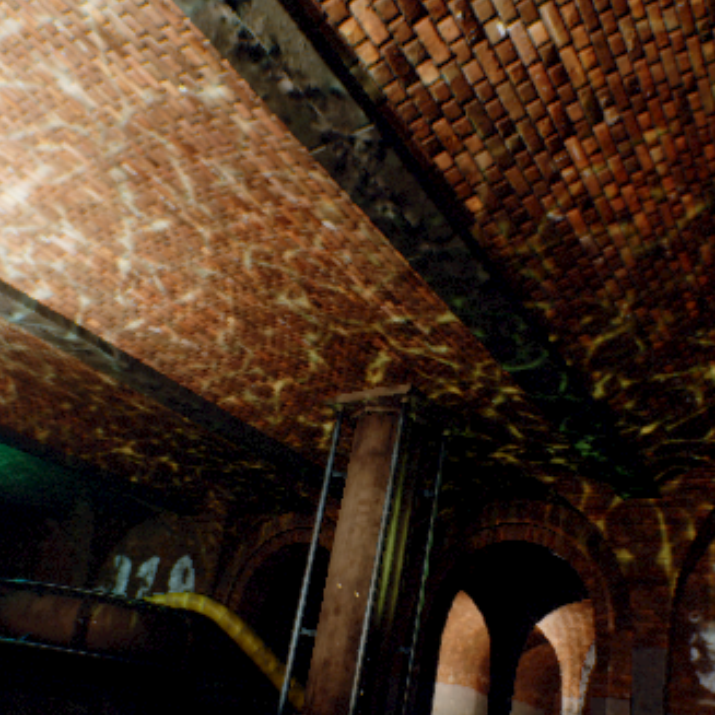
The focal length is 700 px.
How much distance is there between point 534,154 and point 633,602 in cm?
749

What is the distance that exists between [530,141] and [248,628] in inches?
441

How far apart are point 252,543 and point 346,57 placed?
41.4ft

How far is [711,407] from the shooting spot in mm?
7975

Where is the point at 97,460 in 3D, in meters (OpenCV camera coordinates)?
(-5.01, 2.11, 13.72)

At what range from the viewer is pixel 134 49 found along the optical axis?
527 centimetres

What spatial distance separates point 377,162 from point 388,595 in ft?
17.5

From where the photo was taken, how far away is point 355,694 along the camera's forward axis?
7.42 m

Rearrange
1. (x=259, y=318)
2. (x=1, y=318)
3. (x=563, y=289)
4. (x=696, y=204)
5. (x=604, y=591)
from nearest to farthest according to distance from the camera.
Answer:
(x=696, y=204)
(x=563, y=289)
(x=259, y=318)
(x=1, y=318)
(x=604, y=591)

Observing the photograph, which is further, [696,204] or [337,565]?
[337,565]

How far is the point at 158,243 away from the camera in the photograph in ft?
24.5

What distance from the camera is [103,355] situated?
29.2 feet

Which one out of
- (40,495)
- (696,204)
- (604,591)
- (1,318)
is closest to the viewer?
(696,204)

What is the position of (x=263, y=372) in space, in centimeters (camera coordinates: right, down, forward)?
(-121, 29, 939)

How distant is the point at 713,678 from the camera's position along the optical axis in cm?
895

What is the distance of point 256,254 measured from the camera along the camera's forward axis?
23.9ft

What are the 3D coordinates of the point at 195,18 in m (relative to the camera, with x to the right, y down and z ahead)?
(-0.91, -1.87, 4.56)

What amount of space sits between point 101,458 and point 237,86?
10.1m

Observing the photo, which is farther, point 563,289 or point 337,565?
point 337,565

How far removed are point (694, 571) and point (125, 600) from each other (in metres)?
9.81

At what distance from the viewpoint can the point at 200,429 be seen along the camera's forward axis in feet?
38.3

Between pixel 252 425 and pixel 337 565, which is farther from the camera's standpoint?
pixel 252 425

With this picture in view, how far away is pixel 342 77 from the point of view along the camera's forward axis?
15.6ft
